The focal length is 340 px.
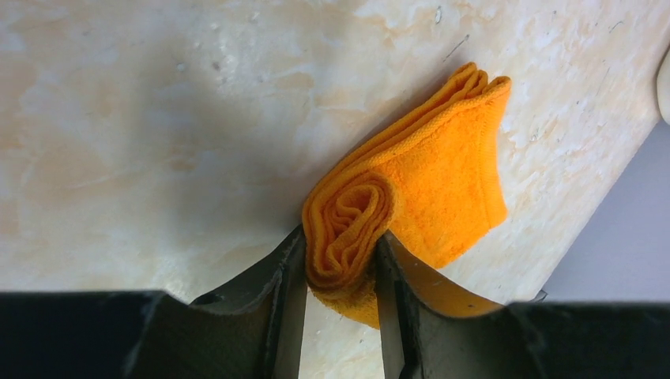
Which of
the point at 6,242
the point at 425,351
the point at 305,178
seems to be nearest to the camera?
the point at 425,351

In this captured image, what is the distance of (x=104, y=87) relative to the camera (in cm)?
8.2

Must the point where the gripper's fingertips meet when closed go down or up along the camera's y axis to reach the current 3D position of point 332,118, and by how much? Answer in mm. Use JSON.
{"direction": "up", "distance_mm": 46}

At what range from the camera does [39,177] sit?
0.273 feet

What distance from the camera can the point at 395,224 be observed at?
6.40 inches

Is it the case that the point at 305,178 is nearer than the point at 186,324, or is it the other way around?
the point at 186,324

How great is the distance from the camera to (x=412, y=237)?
0.182m

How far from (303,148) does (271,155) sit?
0.52 inches

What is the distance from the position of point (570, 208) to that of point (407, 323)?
48.4cm

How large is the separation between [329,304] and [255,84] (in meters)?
0.087

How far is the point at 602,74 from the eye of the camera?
284mm

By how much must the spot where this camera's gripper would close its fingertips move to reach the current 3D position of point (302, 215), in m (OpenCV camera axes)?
(-0.017, -0.008, -0.003)

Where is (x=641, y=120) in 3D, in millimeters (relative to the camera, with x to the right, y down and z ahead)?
(407, -94, 457)

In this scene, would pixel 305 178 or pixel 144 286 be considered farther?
pixel 305 178

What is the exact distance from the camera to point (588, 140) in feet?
1.158

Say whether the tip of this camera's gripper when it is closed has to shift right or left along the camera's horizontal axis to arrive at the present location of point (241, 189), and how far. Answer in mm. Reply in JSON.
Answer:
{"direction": "left", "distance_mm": 35}

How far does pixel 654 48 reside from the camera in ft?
1.101

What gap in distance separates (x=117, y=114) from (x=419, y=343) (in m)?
0.090

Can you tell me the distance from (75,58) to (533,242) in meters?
0.471

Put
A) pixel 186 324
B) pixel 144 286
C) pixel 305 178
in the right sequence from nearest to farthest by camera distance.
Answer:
pixel 186 324 < pixel 144 286 < pixel 305 178

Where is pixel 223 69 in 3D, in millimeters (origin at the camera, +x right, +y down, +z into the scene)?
(-34, -34, 97)

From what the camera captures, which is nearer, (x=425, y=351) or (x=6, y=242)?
(x=425, y=351)

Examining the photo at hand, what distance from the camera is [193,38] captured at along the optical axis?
89 mm

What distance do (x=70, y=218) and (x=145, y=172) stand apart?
2.2cm

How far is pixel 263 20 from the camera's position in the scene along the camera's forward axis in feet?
0.320

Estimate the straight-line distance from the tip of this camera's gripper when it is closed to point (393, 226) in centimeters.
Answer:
2.8

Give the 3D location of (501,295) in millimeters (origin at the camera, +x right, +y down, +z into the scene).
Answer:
(216, 143, 457)
